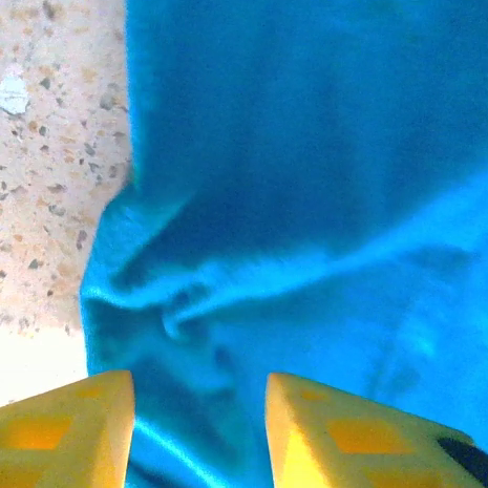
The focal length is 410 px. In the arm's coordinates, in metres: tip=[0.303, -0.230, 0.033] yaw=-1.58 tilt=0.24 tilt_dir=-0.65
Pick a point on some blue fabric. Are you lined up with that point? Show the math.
Blue fabric: at (317, 223)
Where the gripper would land: (189, 352)
Error right in the picture ≈ 0.033 m
Error up in the picture ≈ 0.035 m
Picture right, in the arm's axes = (cos(yaw), sin(yaw)) = (cos(-1.58), sin(-1.58)) = (-0.009, -1.000)
Picture up, in the arm's axes = (-sin(yaw), cos(yaw)) = (1.000, -0.009)
Move = error right × picture right + error up × picture up = 0.033 × (-0.009, -1.000) + 0.035 × (1.000, -0.009) = (0.035, -0.033) m
New position = tip + move = (0.303, -0.230) + (0.035, -0.033) = (0.338, -0.263) m
Length of the move = √(0.035² + (-0.033)²) = 0.048 m
Lined up (within 0.02 m)? 0.048 ≥ 0.02, so no
